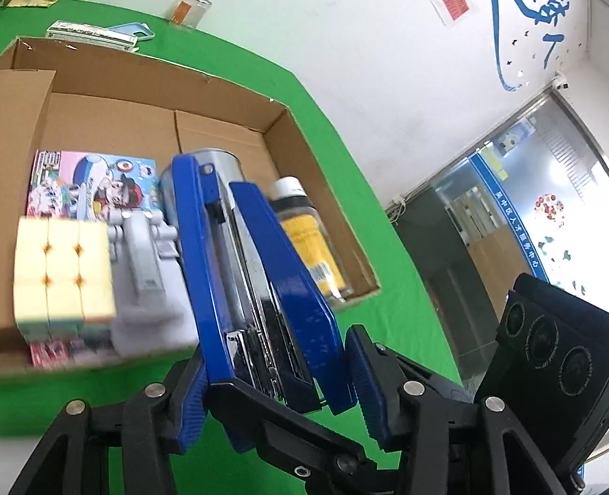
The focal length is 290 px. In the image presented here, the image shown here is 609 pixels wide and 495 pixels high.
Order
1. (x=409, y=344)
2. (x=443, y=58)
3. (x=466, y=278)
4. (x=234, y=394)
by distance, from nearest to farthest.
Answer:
(x=234, y=394)
(x=409, y=344)
(x=443, y=58)
(x=466, y=278)

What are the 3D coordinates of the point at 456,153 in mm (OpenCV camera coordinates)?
(1427, -876, 2325)

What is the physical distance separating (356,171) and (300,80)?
0.538m

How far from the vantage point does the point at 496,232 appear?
88.69 inches

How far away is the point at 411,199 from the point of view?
2.849 m

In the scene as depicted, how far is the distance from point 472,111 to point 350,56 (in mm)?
1326

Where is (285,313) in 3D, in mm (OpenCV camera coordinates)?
(-8, 27, 115)

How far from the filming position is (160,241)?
208 millimetres

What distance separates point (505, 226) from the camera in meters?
2.184

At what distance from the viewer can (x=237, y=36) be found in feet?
2.409

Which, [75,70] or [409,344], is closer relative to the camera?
[75,70]

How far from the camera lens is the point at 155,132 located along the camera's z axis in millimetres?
317

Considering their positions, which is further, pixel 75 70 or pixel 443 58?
pixel 443 58

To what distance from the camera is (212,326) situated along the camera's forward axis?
0.104 m

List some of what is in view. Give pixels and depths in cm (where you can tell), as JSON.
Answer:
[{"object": "colourful card pack", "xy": [99, 186], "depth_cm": 19.3}, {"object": "big blue stapler", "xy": [248, 289]}, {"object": "pale cube", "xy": [63, 270], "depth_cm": 10.6}, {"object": "cardboard box", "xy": [145, 69], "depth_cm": 27.6}]

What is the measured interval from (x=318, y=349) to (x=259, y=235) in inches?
2.19

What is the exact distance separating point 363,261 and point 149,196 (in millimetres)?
259

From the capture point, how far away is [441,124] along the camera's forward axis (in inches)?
70.58
